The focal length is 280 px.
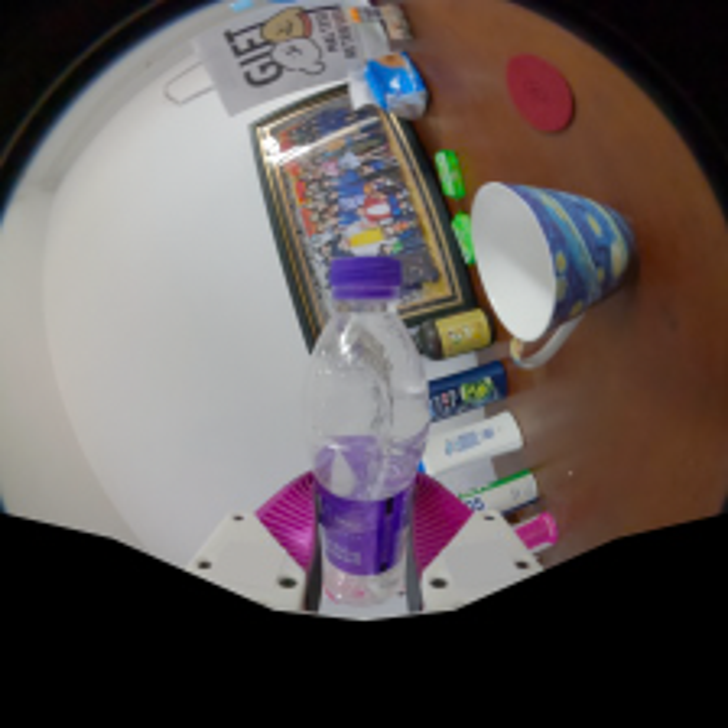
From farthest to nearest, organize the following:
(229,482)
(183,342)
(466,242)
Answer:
(229,482) > (183,342) > (466,242)

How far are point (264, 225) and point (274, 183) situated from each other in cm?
10.8

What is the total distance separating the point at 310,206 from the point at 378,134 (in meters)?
0.217

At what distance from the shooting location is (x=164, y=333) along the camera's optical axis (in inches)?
25.02

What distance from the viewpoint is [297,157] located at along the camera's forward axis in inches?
19.20

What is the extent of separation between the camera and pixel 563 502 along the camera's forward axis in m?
0.285

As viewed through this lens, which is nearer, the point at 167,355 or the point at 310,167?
the point at 310,167

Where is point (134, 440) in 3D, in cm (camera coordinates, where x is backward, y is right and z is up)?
(-71.6, -81.7, -27.6)

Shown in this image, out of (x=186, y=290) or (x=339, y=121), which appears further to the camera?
(x=186, y=290)

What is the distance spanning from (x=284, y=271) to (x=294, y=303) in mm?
70

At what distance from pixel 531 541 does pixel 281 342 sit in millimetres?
639

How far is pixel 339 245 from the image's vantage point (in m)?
0.526

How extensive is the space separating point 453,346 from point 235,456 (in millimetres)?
637

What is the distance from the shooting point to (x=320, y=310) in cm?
57.0

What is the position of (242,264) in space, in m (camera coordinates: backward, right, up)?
(-0.597, -0.292, 0.230)

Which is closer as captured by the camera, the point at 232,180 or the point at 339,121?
the point at 339,121

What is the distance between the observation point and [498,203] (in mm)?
121

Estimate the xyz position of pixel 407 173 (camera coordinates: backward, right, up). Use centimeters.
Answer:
(-46.0, 8.2, 36.7)

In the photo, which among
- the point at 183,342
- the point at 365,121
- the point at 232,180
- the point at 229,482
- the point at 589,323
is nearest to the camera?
the point at 589,323

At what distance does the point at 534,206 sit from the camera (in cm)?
9.8

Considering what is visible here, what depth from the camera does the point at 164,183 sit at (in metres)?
0.541

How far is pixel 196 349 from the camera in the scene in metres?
0.644

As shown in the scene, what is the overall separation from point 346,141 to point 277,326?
447 millimetres
